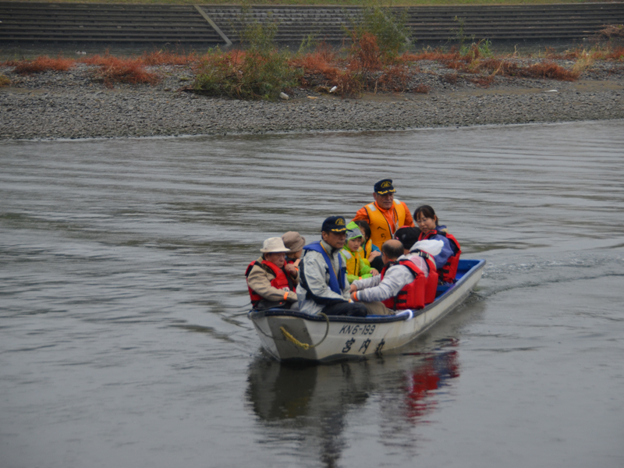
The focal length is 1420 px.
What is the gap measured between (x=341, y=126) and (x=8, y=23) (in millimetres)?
28916

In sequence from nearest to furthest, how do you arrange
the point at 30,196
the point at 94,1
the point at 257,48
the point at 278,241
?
the point at 278,241, the point at 30,196, the point at 257,48, the point at 94,1

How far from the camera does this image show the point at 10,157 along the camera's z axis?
3763 cm

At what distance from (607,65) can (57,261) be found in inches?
1980

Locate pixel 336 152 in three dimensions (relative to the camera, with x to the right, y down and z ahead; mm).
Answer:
(683, -2267, 39529)

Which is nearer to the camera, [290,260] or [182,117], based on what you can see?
[290,260]

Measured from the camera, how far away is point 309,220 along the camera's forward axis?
80.8 ft

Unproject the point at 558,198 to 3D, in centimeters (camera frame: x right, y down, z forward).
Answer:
(499, -72, 2871)

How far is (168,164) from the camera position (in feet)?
119

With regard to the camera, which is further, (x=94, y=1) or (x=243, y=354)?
(x=94, y=1)

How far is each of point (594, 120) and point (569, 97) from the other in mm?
5853

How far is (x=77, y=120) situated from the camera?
1825 inches

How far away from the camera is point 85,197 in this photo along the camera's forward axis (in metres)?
29.1

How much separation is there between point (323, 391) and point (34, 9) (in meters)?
64.1

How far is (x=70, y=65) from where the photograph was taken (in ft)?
183

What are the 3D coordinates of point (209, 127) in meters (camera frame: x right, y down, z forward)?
(-3.36, -3.49, 46.58)

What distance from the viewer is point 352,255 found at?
637 inches

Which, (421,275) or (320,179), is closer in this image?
(421,275)

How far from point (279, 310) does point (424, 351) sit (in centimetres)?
246

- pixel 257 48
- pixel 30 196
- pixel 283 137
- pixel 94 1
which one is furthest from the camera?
pixel 94 1

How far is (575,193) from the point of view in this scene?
29.4 meters

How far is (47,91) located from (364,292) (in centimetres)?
3757

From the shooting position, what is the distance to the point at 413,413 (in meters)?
12.2
